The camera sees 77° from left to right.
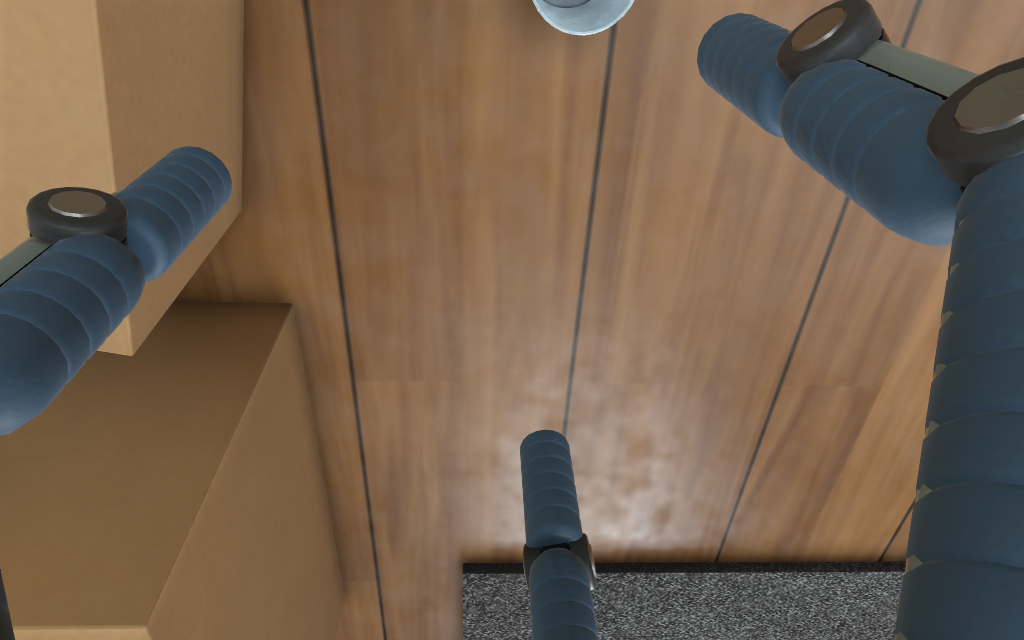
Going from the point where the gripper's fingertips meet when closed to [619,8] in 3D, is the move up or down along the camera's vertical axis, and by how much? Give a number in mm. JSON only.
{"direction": "up", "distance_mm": 187}

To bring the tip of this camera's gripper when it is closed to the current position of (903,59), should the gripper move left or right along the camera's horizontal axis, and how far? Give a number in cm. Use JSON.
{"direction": "right", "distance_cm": 5.9}

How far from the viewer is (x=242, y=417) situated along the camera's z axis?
0.51 metres

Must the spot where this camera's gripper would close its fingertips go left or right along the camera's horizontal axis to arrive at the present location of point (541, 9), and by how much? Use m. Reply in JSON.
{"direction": "right", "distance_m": 0.024}

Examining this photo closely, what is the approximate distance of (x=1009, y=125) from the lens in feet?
0.21

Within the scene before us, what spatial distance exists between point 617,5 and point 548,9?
0.06 m

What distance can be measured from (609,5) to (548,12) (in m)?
0.04

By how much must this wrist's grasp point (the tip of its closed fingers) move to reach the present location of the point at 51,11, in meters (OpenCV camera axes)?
(-0.205, -0.123, 0.126)

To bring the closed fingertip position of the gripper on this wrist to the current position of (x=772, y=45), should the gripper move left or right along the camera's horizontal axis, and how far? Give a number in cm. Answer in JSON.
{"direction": "right", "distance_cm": 5.1}

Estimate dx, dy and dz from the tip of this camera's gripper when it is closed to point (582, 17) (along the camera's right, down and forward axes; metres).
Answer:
(0.056, -0.199, 0.291)

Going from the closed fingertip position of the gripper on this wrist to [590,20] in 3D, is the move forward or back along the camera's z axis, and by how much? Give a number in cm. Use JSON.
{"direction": "forward", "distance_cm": 27.7}

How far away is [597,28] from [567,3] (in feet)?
0.31

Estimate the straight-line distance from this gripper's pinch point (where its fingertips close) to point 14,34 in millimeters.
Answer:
285

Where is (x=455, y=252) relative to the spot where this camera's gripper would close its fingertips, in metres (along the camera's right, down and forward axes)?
(-0.049, -0.047, 0.451)

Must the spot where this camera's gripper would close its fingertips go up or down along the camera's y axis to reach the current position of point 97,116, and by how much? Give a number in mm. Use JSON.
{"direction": "up", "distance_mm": 84}

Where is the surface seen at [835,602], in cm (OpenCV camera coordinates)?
(47.6, 41.5, 94.1)

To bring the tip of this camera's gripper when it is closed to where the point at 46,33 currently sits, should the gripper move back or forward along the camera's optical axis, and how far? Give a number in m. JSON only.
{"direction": "forward", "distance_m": 0.131}

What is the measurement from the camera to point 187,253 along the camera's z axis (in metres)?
0.47

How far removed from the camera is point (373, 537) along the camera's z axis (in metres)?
0.85

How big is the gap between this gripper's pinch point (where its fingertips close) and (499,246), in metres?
0.45
